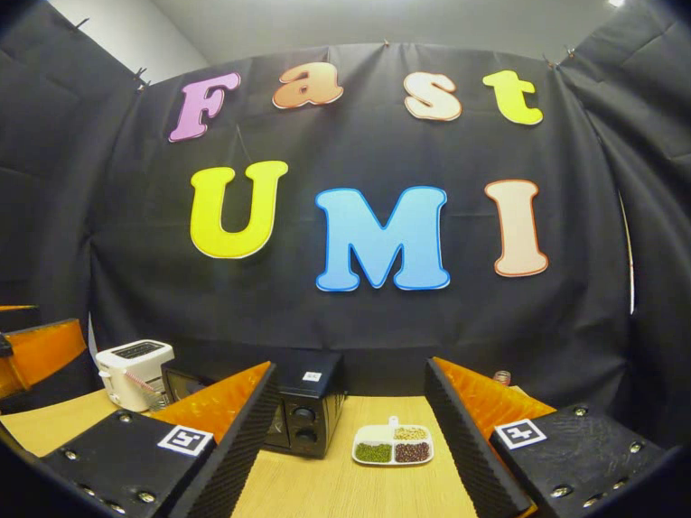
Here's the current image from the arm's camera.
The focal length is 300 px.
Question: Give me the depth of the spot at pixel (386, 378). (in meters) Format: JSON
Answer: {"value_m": 0.701}

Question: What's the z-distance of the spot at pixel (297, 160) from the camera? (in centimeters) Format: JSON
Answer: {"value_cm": 75.4}

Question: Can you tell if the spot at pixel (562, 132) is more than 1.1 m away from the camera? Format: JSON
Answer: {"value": false}

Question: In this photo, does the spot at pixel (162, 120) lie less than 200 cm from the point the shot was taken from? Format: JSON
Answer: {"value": true}

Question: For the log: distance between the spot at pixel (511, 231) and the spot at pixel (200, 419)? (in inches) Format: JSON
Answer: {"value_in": 30.7}

